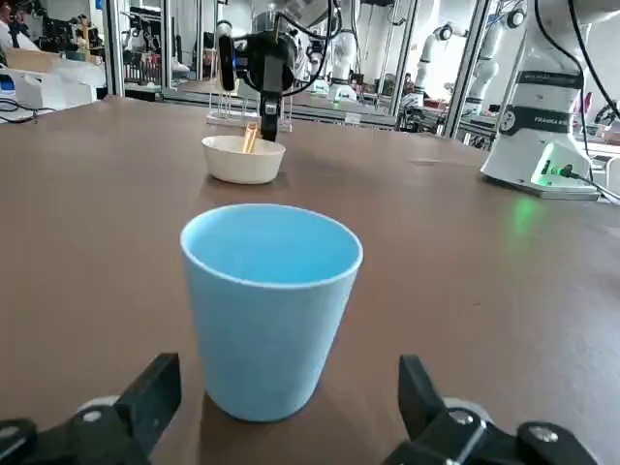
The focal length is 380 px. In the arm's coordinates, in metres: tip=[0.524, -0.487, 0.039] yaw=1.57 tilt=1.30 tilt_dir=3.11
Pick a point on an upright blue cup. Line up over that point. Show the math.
Upright blue cup: pixel (270, 308)
Going straight down, the gripper lands at: (291, 361)
Gap right in the picture ≈ -0.010 m
Gap up in the picture ≈ -0.013 m (measured parallel to the ground, though from here the point appears above the landing spot)
Picture right, in the arm's axes = (cos(yaw), sin(yaw)) = (cos(1.57), sin(1.57)) = (0.001, 1.000)
Picture up, in the arm's axes = (-sin(yaw), cos(yaw)) = (-1.000, 0.001)
Move = gap right × picture right + gap up × picture up = -0.010 × (0.001, 1.000) + (-0.013) × (-1.000, 0.001) = (0.013, -0.010) m
New position = tip + move = (0.524, -0.487) + (0.013, -0.010) = (0.537, -0.497) m
Distance to move = √(0.013² + (-0.010)²) = 0.016 m
Lined up already (within 0.02 m)? 0.016 < 0.02, so yes
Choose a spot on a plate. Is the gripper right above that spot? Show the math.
Plate: pixel (244, 159)
Going straight down, the gripper lands at: (291, 361)
Gap right in the picture ≈ -0.085 m
Gap up in the picture ≈ 0.372 m
Picture right, in the arm's axes = (cos(yaw), sin(yaw)) = (cos(1.57), sin(1.57)) = (0.001, 1.000)
Picture up, in the arm's axes = (-sin(yaw), cos(yaw)) = (-1.000, 0.001)
Move = gap right × picture right + gap up × picture up = -0.085 × (0.001, 1.000) + 0.372 × (-1.000, 0.001) = (-0.372, -0.085) m
New position = tip + move = (0.524, -0.487) + (-0.372, -0.085) = (0.152, -0.572) m
Distance to move = √((-0.372)² + (-0.085)²) = 0.382 m
Lined up (within 0.02 m)? 0.382 ≥ 0.02, so no
